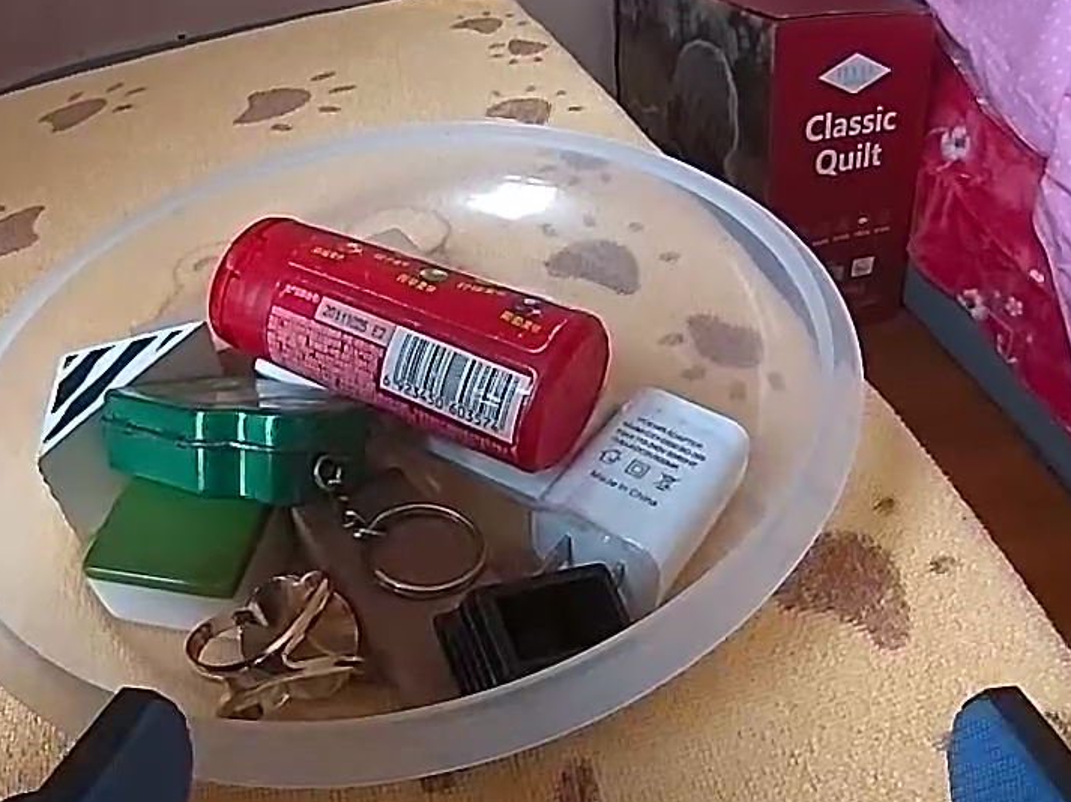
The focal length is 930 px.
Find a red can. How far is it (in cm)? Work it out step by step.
Pixel: (497, 368)
Edges: (382, 409), (431, 262)
Size in pixels = √((431 - 382)² + (409 - 262)²) = 155 px
Actual size ≈ 3.2 cm
Distance = focal length × actual size / size in pixels = 930 × 3.2 / 155 = 19.2 cm
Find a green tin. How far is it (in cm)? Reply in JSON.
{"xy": [223, 436], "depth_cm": 18.4}
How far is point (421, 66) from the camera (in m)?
0.437
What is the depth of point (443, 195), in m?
0.318
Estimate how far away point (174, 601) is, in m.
0.175
